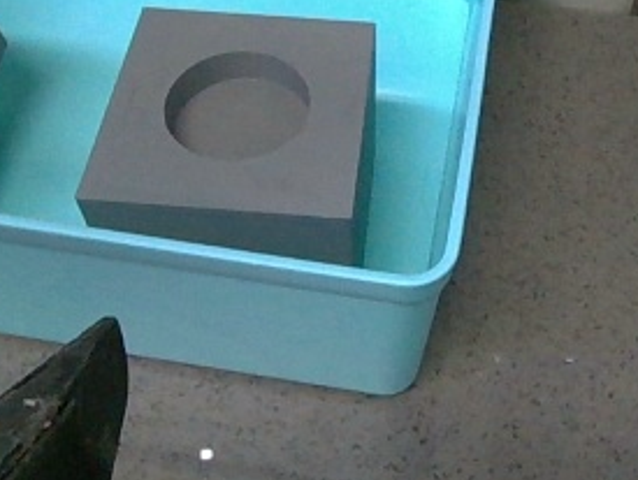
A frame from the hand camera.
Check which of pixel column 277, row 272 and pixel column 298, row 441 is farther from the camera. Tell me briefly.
Pixel column 298, row 441, I'd say.

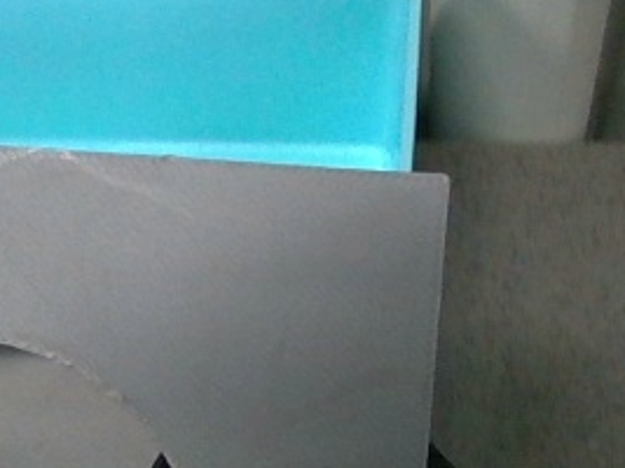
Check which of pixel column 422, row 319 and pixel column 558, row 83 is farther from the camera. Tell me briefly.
Pixel column 558, row 83, I'd say.

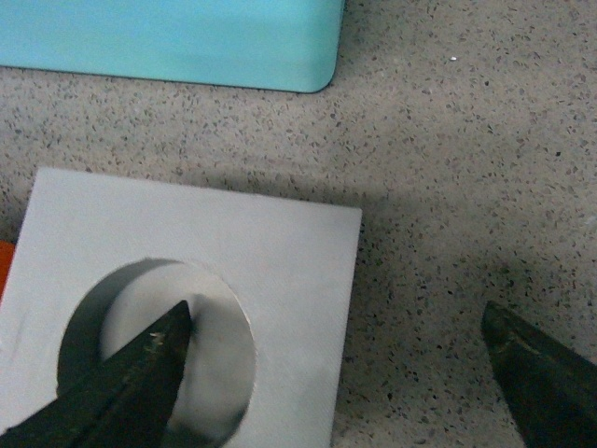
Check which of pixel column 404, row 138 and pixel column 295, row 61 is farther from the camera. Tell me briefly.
Pixel column 404, row 138, I'd say.

